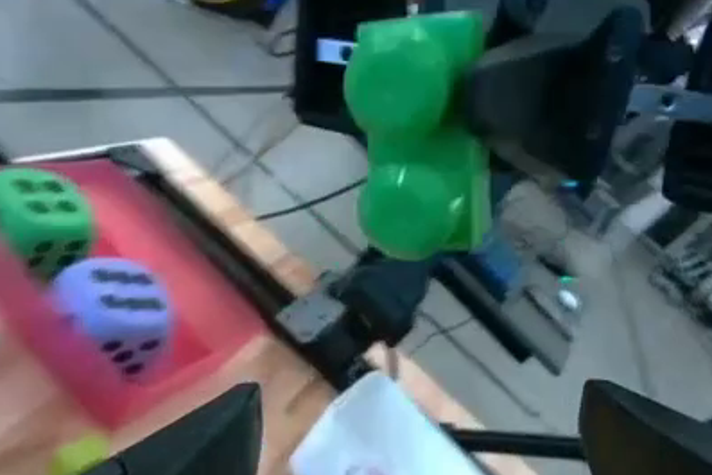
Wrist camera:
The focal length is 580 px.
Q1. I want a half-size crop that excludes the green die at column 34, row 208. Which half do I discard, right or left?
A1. left

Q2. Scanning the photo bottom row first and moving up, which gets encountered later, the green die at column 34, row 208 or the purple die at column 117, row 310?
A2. the green die

